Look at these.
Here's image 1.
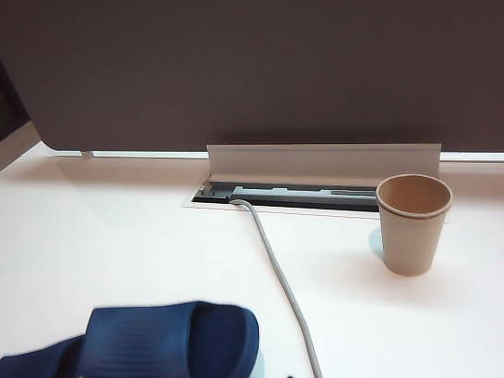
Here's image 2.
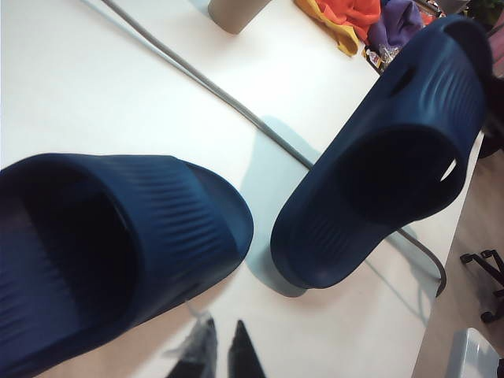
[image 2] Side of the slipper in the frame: right.
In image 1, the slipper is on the left.
